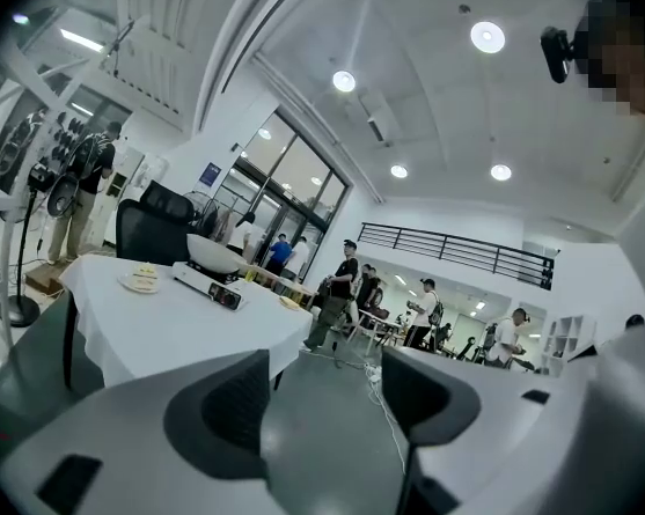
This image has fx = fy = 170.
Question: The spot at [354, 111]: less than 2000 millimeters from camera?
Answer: No

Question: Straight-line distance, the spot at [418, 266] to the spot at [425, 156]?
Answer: Approximately 325.0 centimeters.

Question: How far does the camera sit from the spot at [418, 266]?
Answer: It's roughly 480.1 centimeters from the lens.

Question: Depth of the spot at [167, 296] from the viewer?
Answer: Roughly 48.3 centimeters from the viewpoint.

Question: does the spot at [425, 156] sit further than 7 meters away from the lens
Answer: No

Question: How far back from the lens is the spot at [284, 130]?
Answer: That's 423.0 centimeters.

